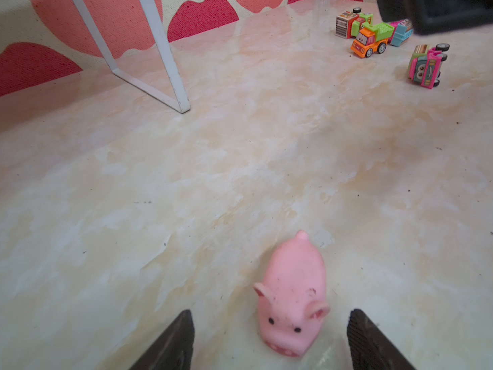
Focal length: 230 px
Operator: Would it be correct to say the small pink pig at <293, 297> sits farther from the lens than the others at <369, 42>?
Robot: no
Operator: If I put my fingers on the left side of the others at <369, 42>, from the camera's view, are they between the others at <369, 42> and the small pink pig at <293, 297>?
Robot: yes
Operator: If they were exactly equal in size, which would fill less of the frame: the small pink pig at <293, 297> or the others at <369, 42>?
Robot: the others
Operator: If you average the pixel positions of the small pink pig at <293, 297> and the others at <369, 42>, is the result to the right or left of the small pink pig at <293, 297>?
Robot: right
